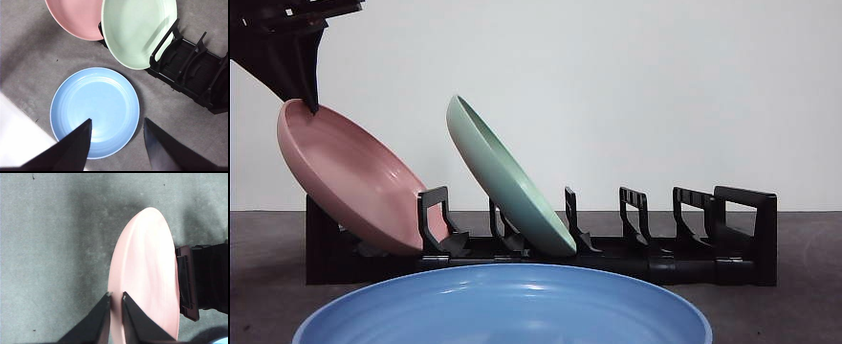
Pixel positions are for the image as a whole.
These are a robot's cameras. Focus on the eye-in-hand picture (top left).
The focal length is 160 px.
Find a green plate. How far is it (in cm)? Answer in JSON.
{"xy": [139, 29], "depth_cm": 35.6}
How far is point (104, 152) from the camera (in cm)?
33.4
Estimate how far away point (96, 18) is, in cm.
39.2
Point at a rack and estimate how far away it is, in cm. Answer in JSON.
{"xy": [192, 71], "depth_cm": 36.2}
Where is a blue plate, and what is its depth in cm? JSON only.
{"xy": [94, 110], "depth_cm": 37.3}
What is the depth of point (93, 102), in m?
0.38
